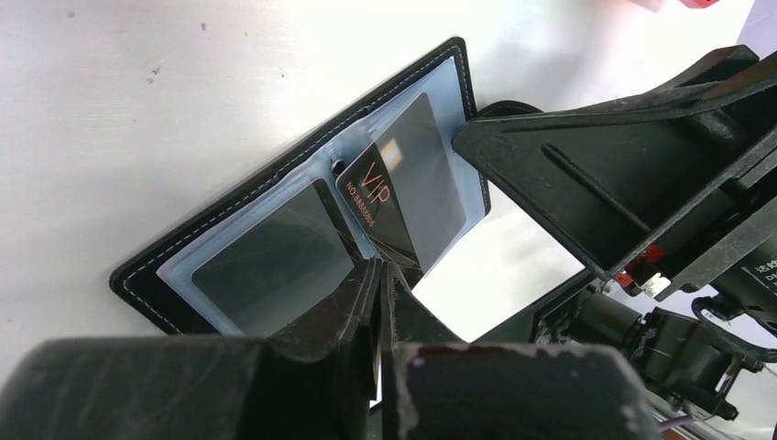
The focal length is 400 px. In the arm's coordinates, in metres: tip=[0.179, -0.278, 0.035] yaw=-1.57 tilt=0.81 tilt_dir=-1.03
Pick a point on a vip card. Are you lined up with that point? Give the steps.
Vip card: pixel (403, 197)
Where the gripper would land if lowered straight down: (345, 244)
Error right in the picture ≈ 0.033 m
Error up in the picture ≈ 0.011 m
Picture right, in the arm's axes = (cos(yaw), sin(yaw)) = (cos(-1.57), sin(-1.57)) = (0.001, -1.000)
Picture up, in the arm's axes = (-sin(yaw), cos(yaw)) = (1.000, 0.001)
Move = error right × picture right + error up × picture up = 0.033 × (0.001, -1.000) + 0.011 × (1.000, 0.001) = (0.011, -0.033) m
Goal = tip + move = (0.179, -0.278) + (0.011, -0.033) = (0.190, -0.311) m
Length of the move = √(0.011² + (-0.033)²) = 0.035 m
Lined up (within 0.02 m)? 0.035 ≥ 0.02, so no
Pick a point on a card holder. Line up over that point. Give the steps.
Card holder: pixel (265, 266)
Where the gripper would land if lowered straight down: (345, 244)
Error right in the picture ≈ -0.034 m
Error up in the picture ≈ 0.005 m (measured parallel to the ground, though from here the point appears below the landing spot)
Picture right, in the arm's axes = (cos(yaw), sin(yaw)) = (cos(-1.57), sin(-1.57)) = (0.001, -1.000)
Picture up, in the arm's axes = (-sin(yaw), cos(yaw)) = (1.000, 0.001)
Move = error right × picture right + error up × picture up = -0.034 × (0.001, -1.000) + 0.005 × (1.000, 0.001) = (0.005, 0.034) m
Goal = tip + move = (0.179, -0.278) + (0.005, 0.034) = (0.184, -0.244) m
Length of the move = √(0.005² + 0.034²) = 0.034 m
Lined up to begin with (within 0.02 m)? 0.034 ≥ 0.02, so no
